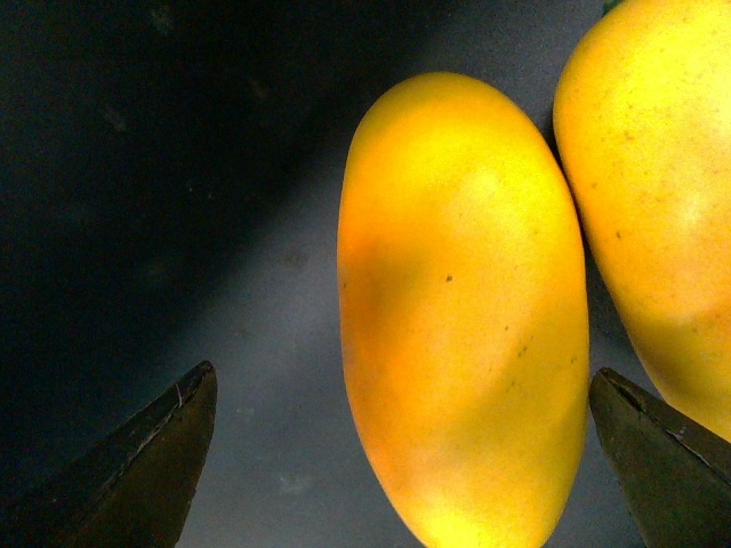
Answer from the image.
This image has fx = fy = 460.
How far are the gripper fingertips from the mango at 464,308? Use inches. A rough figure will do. 1 inch
